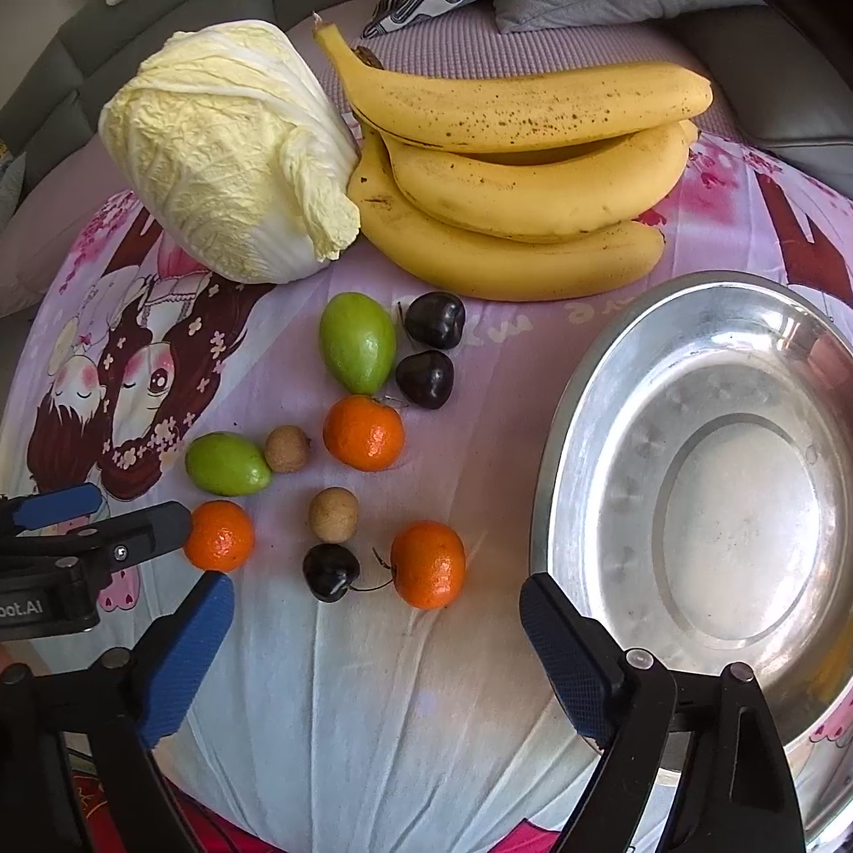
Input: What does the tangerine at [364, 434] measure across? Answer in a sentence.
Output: The real-world width of the tangerine at [364, 434] is close to 0.037 meters.
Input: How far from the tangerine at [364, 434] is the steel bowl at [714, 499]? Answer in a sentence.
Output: As the crow flies, the steel bowl at [714, 499] to the tangerine at [364, 434] is 0.172 meters.
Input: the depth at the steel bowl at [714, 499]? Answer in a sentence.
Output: The estimated depth of the steel bowl at [714, 499] from the camera is 0.140 meters.
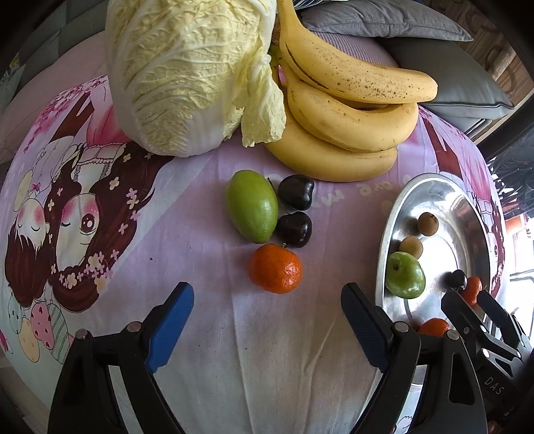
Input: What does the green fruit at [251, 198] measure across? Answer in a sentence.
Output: The real-world width of the green fruit at [251, 198] is close to 0.036 meters.
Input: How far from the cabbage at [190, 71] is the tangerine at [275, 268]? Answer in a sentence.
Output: As the crow flies, the tangerine at [275, 268] to the cabbage at [190, 71] is 0.123 meters.
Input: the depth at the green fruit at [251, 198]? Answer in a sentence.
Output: The estimated depth of the green fruit at [251, 198] from the camera is 0.138 meters.
